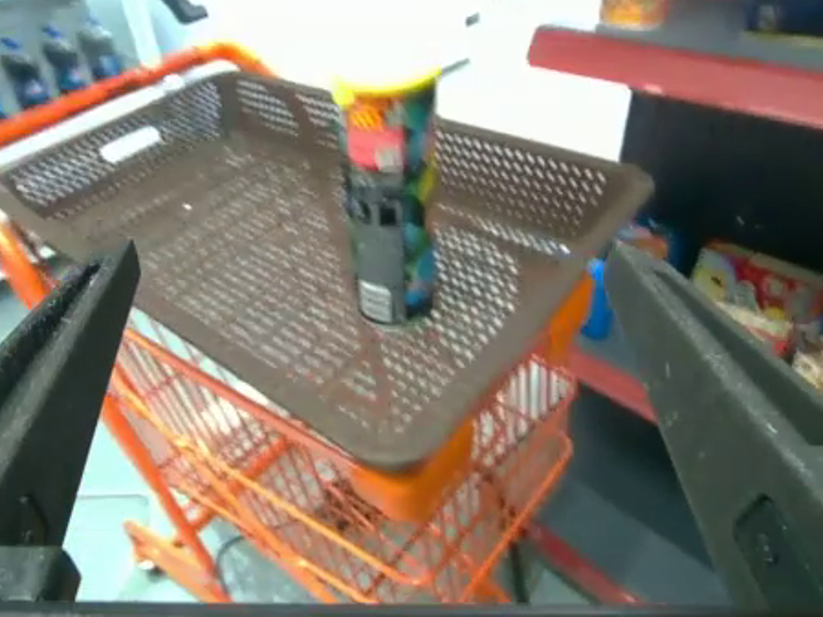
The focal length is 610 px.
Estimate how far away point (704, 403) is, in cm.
9.3
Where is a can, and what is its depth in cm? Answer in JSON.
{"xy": [387, 112], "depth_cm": 34.8}
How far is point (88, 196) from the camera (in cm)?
64.4
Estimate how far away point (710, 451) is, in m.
0.091
